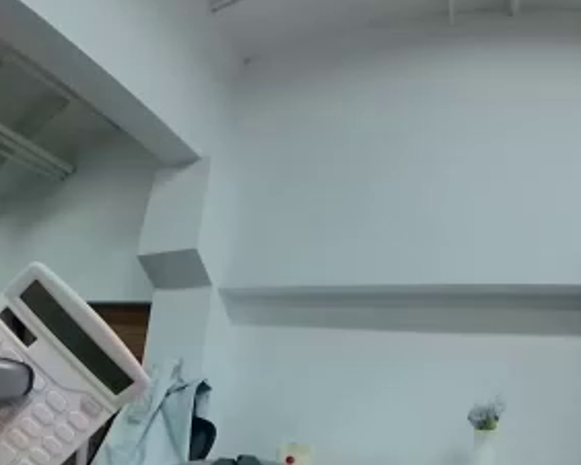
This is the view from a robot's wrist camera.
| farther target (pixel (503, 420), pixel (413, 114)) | pixel (413, 114) |
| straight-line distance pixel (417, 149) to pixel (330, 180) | 0.4 metres |
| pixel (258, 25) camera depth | 2.0 metres |
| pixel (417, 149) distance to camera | 1.4 metres |
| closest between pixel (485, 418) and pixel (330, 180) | pixel (485, 418) |
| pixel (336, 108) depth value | 1.7 metres |
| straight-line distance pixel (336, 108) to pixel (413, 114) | 0.4 metres |
